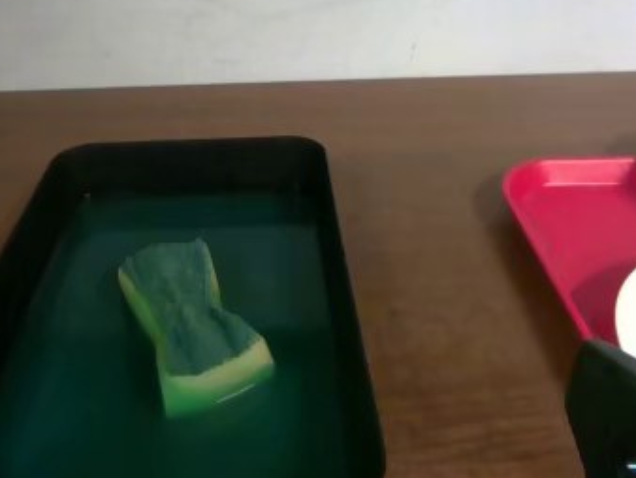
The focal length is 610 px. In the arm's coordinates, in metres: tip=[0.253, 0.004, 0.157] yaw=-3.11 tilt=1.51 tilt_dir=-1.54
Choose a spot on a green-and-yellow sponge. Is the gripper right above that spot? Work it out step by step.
Green-and-yellow sponge: at (209, 350)
Spot straight below the gripper: below the image
Error right in the image ~ -0.033 m
Error up in the image ~ 0.146 m
Image right, in the arm's axes = (cos(yaw), sin(yaw)) = (cos(-3.11), sin(-3.11)) = (-1.000, -0.032)
Image up, in the arm's axes = (-sin(yaw), cos(yaw)) = (0.032, -1.000)
Move = error right * image right + error up * image up = -0.033 * (-1.000, -0.032) + 0.146 * (0.032, -1.000) = (0.038, -0.145) m
Target = tip + move = (0.253, 0.004) + (0.038, -0.145) = (0.291, -0.141) m
Distance to move = sqrt(0.038**2 + (-0.145)**2) = 0.150 m
Lined up (within 0.02 m)? 0.150 >= 0.02, so no
